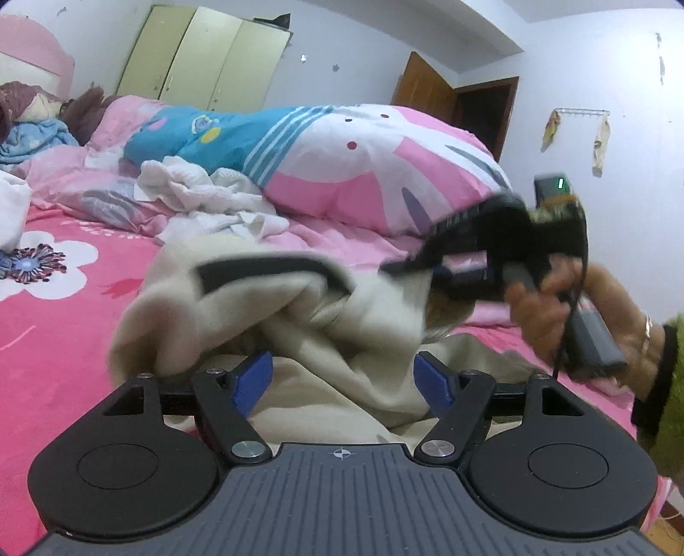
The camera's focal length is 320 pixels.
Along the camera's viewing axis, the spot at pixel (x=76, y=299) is 26.5 centimeters out.
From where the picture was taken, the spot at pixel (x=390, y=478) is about 5.3 centimeters away.
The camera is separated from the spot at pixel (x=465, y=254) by 26.1 centimeters.
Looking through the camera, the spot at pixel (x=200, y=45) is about 143.8 centimeters away.
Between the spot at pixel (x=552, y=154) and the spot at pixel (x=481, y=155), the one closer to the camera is the spot at pixel (x=481, y=155).
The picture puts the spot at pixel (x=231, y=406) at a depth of 7.7 centimeters.
